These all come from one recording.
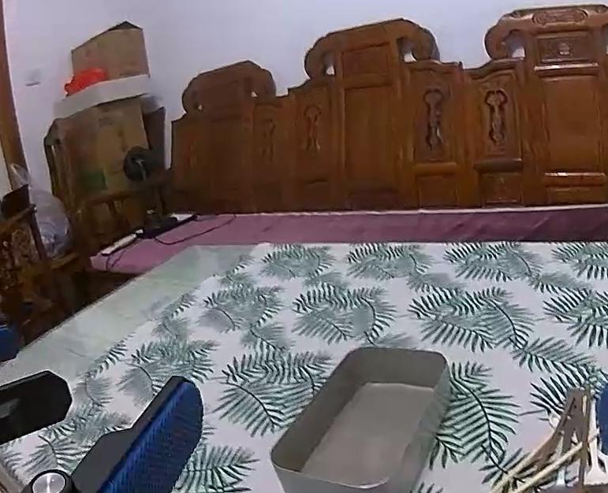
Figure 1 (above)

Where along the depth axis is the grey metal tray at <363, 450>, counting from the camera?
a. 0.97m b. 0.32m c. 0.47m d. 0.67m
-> c. 0.47m
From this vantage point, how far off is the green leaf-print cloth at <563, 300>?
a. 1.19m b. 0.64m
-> b. 0.64m
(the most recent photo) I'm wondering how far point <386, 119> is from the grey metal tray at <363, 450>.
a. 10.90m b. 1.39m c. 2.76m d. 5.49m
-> b. 1.39m
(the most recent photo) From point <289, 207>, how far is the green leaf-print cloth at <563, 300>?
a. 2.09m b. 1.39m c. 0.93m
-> b. 1.39m
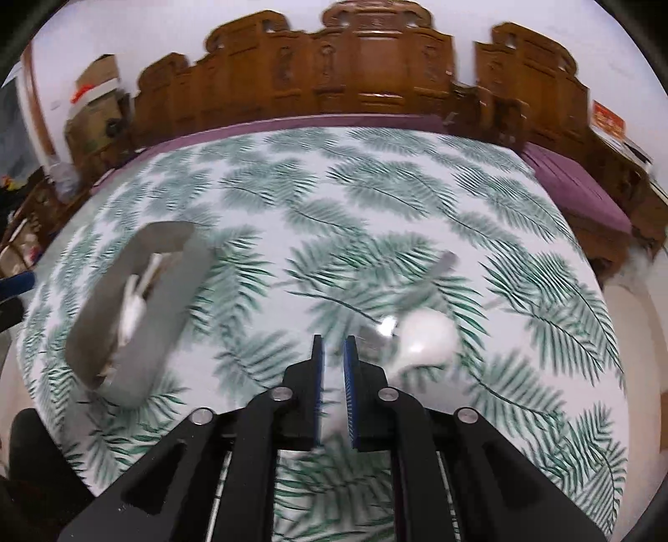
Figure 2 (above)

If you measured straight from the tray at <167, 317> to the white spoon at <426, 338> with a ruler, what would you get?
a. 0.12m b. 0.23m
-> b. 0.23m
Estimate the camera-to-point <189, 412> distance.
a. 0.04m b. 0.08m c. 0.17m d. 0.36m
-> c. 0.17m
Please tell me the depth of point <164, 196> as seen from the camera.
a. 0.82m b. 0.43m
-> b. 0.43m
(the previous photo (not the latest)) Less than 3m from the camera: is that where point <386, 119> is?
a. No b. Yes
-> b. Yes
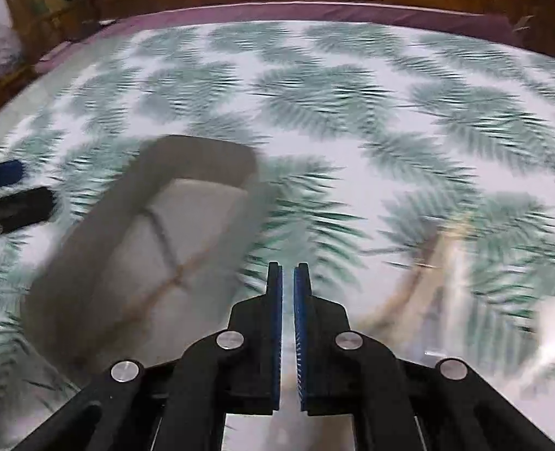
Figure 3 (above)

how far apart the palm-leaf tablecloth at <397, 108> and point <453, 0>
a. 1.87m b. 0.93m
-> b. 0.93m
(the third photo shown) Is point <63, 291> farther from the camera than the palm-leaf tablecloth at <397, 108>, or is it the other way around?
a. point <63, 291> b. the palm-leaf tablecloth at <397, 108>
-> b. the palm-leaf tablecloth at <397, 108>
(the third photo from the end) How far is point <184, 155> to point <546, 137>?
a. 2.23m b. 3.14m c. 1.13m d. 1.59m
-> d. 1.59m
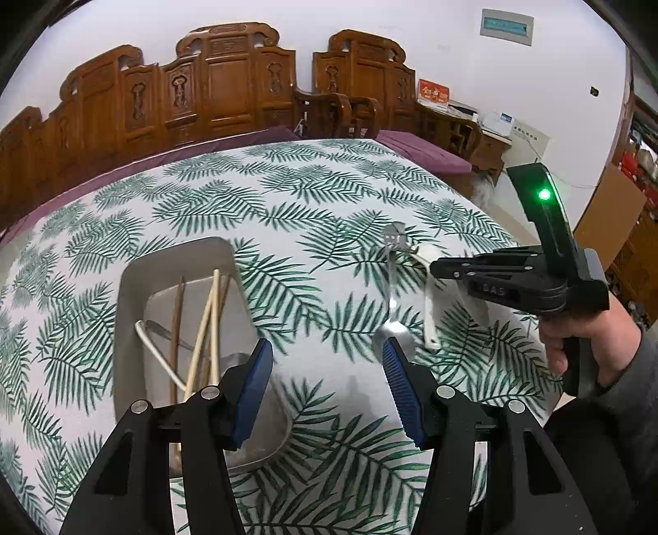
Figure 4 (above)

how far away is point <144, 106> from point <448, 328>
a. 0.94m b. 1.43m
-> b. 1.43m
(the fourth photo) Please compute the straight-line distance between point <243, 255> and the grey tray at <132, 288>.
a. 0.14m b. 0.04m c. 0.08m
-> a. 0.14m
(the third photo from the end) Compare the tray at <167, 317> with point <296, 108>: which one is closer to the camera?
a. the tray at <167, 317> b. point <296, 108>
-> a. the tray at <167, 317>
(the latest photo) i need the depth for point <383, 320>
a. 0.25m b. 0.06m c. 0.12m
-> a. 0.25m
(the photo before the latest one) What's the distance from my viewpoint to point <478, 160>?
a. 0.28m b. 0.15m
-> a. 0.28m
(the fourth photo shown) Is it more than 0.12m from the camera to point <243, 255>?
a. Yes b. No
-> a. Yes
